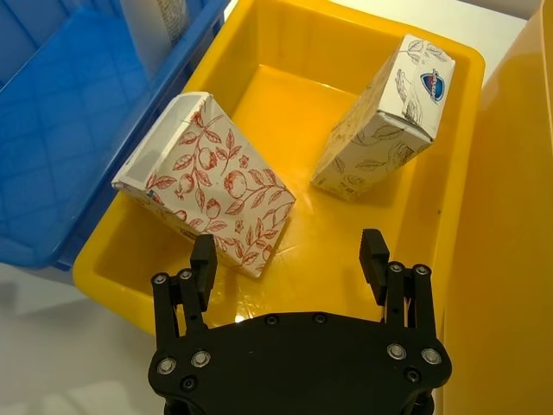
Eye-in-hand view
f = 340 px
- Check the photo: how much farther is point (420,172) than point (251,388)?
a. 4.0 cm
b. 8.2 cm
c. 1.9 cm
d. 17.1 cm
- d. 17.1 cm
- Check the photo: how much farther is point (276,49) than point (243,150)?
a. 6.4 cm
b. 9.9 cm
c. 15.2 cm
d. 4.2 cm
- b. 9.9 cm
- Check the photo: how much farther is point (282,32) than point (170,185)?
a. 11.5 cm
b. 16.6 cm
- a. 11.5 cm
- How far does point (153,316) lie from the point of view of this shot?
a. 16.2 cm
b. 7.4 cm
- a. 16.2 cm
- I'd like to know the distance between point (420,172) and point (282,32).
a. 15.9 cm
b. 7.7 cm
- a. 15.9 cm
